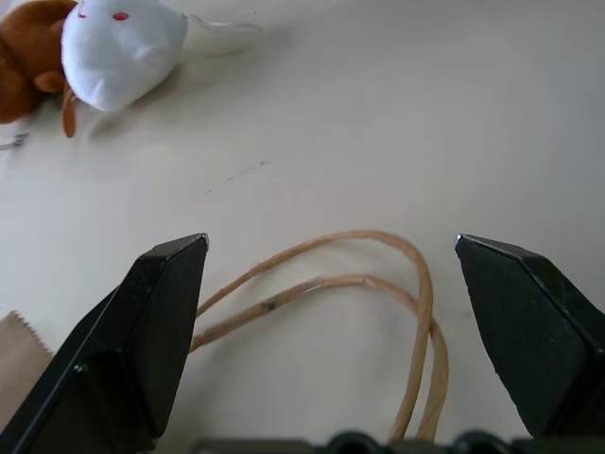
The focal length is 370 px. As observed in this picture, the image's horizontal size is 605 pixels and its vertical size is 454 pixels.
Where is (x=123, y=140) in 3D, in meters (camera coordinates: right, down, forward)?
(-0.106, -0.052, 0.220)

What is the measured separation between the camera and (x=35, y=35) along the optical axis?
0.23 meters

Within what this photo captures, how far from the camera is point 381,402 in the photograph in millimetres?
107

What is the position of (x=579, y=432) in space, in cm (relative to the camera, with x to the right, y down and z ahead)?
(4.8, 3.5, 6.4)

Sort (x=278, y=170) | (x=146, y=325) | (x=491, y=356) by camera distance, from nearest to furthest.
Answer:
(x=146, y=325)
(x=491, y=356)
(x=278, y=170)

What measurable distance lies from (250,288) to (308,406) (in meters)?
0.05

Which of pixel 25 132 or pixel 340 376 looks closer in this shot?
pixel 340 376

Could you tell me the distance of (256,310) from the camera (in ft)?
0.45

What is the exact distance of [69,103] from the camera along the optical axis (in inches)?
8.99

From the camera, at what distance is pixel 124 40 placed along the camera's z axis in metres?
0.20

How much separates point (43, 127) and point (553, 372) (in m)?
0.31

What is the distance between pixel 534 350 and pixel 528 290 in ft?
0.04

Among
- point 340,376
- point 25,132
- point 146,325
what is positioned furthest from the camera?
point 25,132

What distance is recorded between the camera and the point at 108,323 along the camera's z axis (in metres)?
0.06

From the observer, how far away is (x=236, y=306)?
0.464 ft

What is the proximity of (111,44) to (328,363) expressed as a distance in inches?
7.63

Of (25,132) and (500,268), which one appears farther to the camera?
(25,132)

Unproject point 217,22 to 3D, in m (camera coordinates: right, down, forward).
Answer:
(-0.054, -0.133, 0.239)

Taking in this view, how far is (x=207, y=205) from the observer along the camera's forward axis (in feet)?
0.56

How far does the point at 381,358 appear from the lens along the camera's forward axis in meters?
0.11

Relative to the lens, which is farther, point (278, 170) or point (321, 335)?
point (278, 170)

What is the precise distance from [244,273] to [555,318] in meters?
0.11

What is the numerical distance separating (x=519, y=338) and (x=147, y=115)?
221mm
